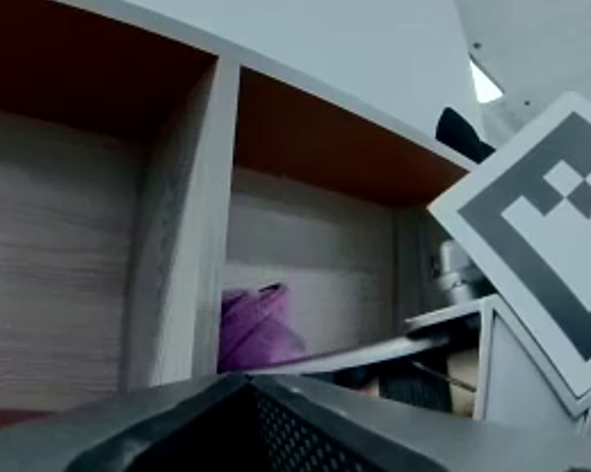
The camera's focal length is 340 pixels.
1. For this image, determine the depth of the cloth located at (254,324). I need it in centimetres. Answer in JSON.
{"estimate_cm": 16.4}
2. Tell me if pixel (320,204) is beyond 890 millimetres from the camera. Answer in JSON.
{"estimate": false}
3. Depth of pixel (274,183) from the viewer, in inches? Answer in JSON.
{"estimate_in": 12.8}
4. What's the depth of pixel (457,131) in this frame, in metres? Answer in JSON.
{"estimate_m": 0.433}
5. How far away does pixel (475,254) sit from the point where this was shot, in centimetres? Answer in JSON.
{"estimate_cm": 9.1}
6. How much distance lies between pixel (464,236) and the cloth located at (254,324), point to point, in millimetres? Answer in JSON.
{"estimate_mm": 106}
